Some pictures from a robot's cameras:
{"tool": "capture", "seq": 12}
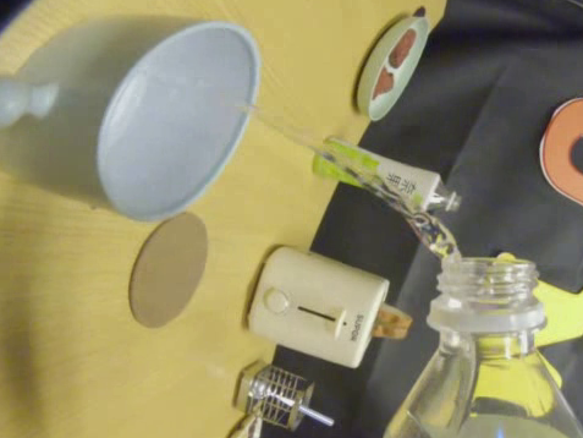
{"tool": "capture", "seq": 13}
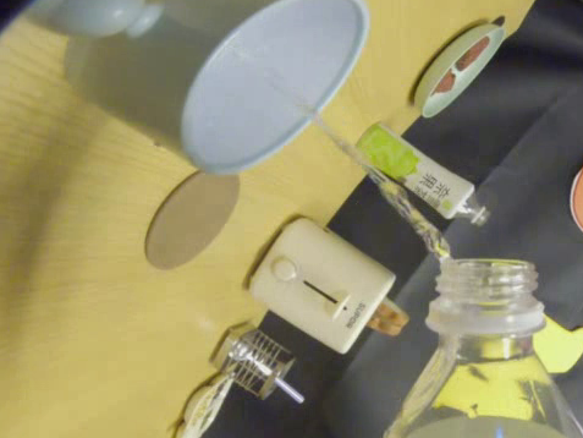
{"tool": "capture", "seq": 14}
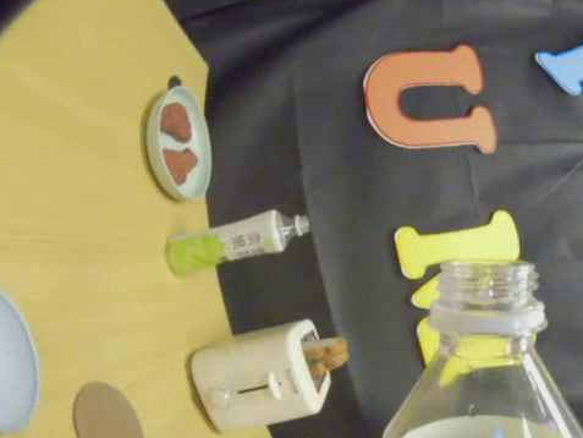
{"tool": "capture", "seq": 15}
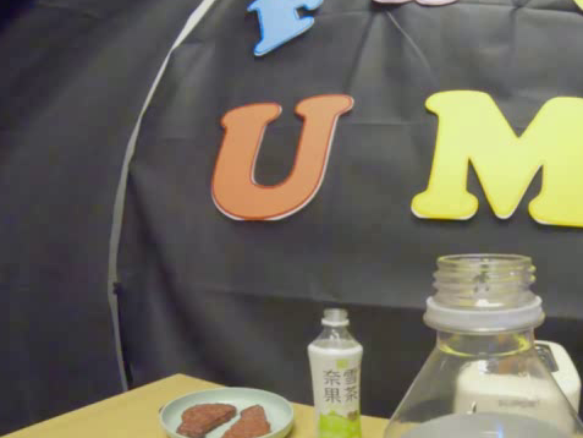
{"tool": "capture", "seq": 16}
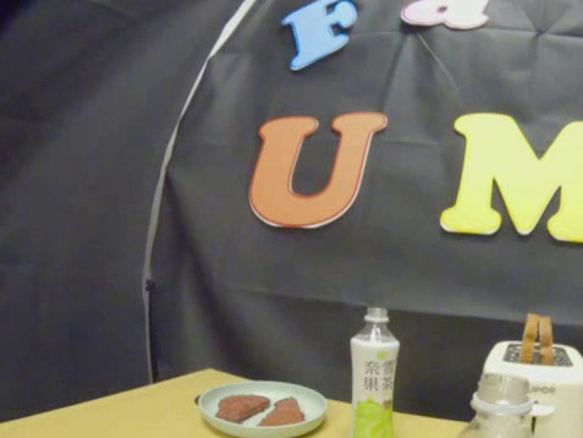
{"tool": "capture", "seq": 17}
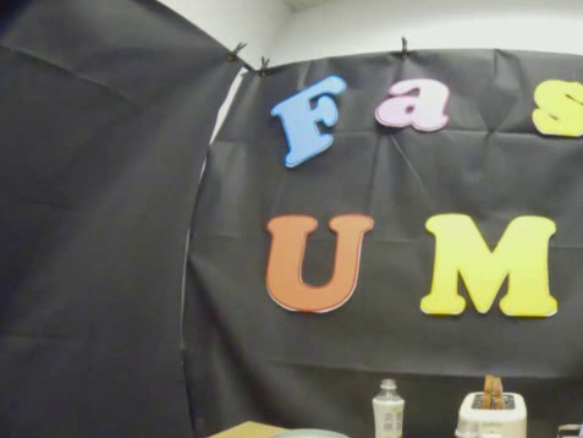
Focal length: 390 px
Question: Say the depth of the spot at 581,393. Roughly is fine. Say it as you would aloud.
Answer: Sixty-two centimetres.

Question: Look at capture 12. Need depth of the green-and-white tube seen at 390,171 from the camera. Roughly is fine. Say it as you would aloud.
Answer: Fifty-one centimetres.

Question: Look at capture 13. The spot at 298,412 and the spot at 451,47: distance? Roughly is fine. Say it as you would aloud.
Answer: Eighty-two centimetres.

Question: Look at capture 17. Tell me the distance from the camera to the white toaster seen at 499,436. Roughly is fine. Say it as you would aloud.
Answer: Forty-eight centimetres.

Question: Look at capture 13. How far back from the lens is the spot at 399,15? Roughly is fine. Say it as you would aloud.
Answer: Forty centimetres.

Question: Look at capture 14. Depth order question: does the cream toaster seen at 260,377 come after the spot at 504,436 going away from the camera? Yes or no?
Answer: Yes.

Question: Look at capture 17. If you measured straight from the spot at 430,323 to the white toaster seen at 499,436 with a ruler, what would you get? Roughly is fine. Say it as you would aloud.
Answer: Thirty-nine centimetres.

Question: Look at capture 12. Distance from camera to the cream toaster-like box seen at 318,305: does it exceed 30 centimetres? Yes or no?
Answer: Yes.

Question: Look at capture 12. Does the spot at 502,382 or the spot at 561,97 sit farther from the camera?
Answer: The spot at 561,97.

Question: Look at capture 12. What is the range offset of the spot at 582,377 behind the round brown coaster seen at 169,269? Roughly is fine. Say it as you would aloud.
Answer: Twenty-two centimetres.

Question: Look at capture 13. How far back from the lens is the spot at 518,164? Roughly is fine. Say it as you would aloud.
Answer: Sixty-six centimetres.

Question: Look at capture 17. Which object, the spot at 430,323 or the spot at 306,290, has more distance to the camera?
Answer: The spot at 306,290.

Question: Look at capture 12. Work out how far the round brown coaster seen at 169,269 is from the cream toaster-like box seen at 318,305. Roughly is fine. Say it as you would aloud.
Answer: Twenty-one centimetres.

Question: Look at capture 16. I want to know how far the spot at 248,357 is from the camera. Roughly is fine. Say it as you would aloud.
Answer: Eighty centimetres.

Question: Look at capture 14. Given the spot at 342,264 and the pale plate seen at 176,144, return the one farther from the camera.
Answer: The spot at 342,264.

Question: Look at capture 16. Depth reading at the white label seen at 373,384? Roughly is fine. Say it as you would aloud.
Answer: Forty-two centimetres.

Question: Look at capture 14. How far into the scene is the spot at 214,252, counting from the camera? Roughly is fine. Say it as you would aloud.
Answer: Fifty-five centimetres.

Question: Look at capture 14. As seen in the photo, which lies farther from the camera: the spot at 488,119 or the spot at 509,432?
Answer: The spot at 488,119.

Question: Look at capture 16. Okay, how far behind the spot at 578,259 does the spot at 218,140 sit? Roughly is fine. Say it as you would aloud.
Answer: Forty-five centimetres.

